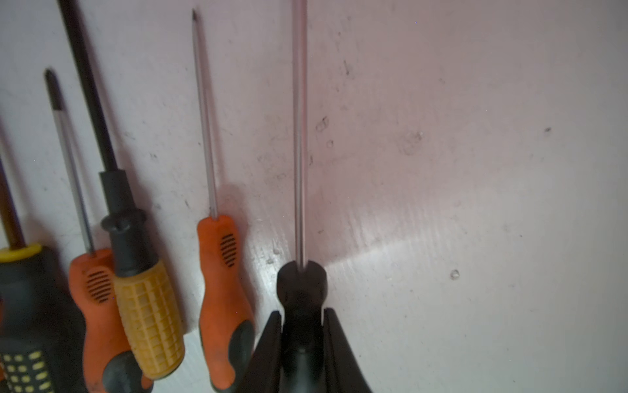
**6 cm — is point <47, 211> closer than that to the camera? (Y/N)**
N.

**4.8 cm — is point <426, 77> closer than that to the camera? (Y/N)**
N.

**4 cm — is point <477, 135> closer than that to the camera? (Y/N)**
N.

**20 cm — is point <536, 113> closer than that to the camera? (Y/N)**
Y.

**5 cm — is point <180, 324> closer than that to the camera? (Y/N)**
N.

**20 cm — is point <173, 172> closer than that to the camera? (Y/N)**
Y.

